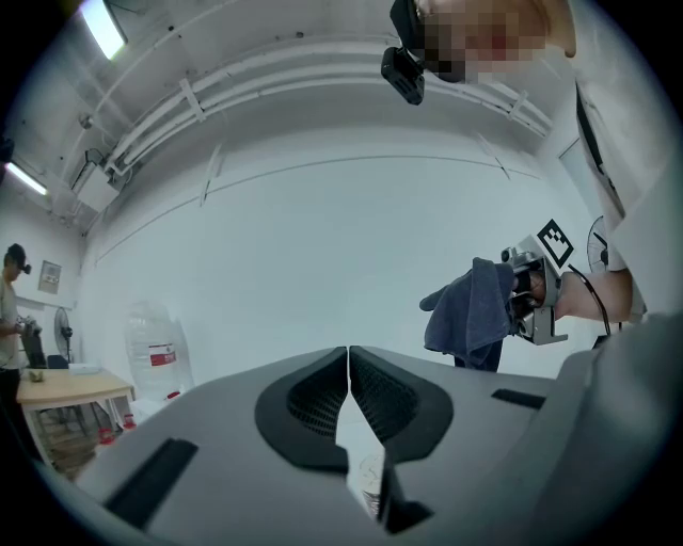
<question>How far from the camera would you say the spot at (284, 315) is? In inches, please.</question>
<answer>It's about 26.7 inches away.</answer>
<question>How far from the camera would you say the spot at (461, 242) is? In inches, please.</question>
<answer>It's about 29.7 inches away.</answer>
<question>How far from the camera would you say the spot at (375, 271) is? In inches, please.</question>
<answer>It's about 28.4 inches away.</answer>
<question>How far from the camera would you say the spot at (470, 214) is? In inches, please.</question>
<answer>It's about 31.8 inches away.</answer>
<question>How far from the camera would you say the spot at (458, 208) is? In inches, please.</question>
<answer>It's about 32.2 inches away.</answer>
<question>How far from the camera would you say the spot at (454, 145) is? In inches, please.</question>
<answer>It's about 40.1 inches away.</answer>
